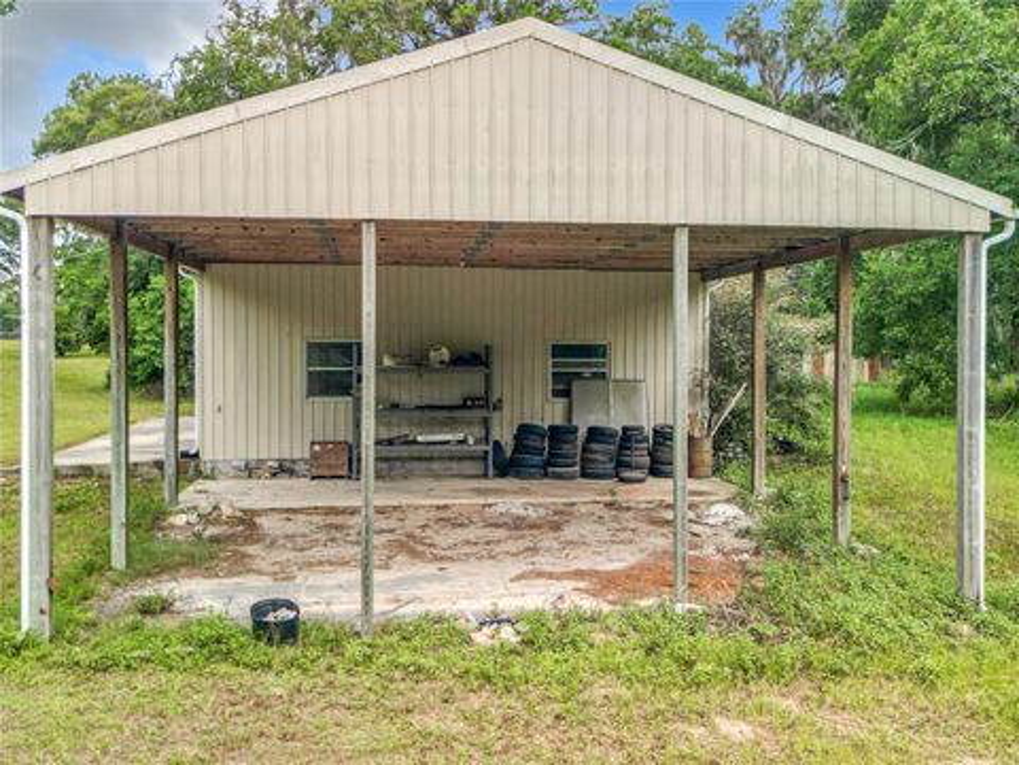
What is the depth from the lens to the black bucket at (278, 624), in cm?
469.5
